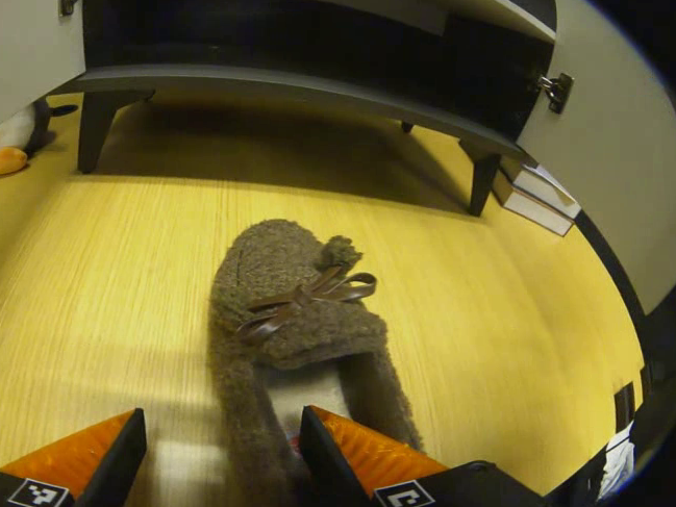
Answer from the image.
Say the depth of the spot at (476, 261). Tell me briefly.
The depth is 0.338 m.
Say the depth of the spot at (408, 102). Tell me briefly.
The depth is 0.278 m.
Say the depth of the spot at (25, 104). Tell me briefly.
The depth is 0.114 m.
Say the depth of the spot at (164, 148). Tell me briefly.
The depth is 0.318 m.
Say the depth of the spot at (238, 226). Tell me briefly.
The depth is 0.264 m.
Say the depth of the spot at (472, 276). Tell me briefly.
The depth is 0.316 m.
what is distance of the spot at (88, 445) to the camera
Tell me briefly.
0.077 m or so.
